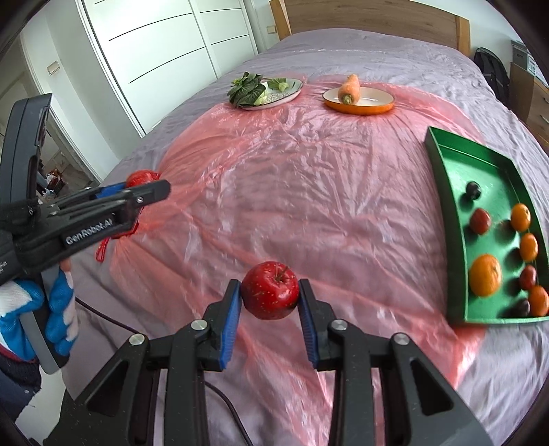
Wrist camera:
Prompt: Given 9 centimetres, is the green tray at column 446, row 205 nearer the camera than that?
Response: No

Prompt: Can you tell if pixel column 209, row 353 is closer to the camera than pixel column 270, row 218?
Response: Yes

Prompt: camera to pixel column 244, row 117 distance pls
No need to be exact.
Response: That's 42 centimetres.

Prompt: From where this photo was taken, how far away is pixel column 155, row 317? No need to be exact.
Response: The camera is 21 centimetres from pixel column 155, row 317.

Prompt: what depth is pixel column 185, row 231 at
No need to be exact.
Response: Looks like 27 centimetres.

Prompt: For pixel column 324, row 180 and pixel column 170, row 90, whose distance to the camera is larger?
Response: Pixel column 170, row 90, I'd say.

Prompt: What's the straight distance from pixel column 244, row 117 over to the green tray at column 446, row 205? No need to be exact.
Response: roughly 42 centimetres

